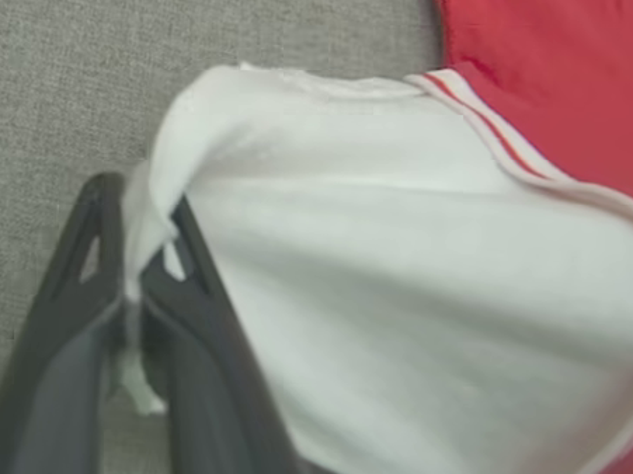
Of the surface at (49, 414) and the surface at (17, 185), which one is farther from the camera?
The surface at (17, 185).
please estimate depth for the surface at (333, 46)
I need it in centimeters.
21.2 centimetres.
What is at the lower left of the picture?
It is a dark gripper with two fingers pinching some cloth.
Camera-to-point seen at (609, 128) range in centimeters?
23.9 centimetres.
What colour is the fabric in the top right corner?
Red
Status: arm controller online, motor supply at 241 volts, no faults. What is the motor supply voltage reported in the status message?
The motor supply is reported at 241 volts.
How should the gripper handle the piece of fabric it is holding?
Grip firmly, lift slowly
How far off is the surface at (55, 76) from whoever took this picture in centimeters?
16.9 centimetres.
